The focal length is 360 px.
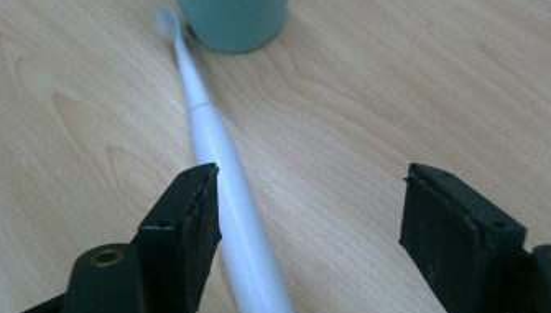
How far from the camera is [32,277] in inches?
7.37

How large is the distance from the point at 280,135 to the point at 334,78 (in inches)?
2.16

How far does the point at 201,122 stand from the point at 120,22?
0.111m

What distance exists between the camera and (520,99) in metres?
0.228

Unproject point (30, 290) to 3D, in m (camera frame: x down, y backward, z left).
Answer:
(0.070, -0.185, 0.127)

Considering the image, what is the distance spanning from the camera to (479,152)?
0.701 feet

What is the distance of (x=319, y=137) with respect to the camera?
0.218 metres

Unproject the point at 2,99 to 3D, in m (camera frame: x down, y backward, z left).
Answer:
(-0.036, -0.230, 0.174)

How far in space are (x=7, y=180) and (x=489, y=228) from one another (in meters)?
0.242

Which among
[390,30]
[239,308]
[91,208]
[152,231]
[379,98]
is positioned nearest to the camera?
[152,231]

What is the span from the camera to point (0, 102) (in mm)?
229

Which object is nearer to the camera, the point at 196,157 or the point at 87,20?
the point at 196,157

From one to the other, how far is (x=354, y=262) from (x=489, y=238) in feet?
0.425

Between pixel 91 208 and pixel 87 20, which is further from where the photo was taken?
pixel 87 20

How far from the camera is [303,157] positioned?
0.213 metres

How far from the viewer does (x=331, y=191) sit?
205mm

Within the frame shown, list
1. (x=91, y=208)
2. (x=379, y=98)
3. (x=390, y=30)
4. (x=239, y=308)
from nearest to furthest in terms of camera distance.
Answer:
(x=239, y=308) < (x=91, y=208) < (x=379, y=98) < (x=390, y=30)

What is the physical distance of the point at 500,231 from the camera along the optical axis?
0.214 feet

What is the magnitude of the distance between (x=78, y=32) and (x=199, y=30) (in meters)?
0.091

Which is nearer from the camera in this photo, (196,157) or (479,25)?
(196,157)

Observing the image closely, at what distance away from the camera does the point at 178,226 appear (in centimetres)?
6.9

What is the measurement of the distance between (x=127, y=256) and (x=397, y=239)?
161 millimetres

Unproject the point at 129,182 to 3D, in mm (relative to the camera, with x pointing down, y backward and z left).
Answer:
(15, -208, 85)
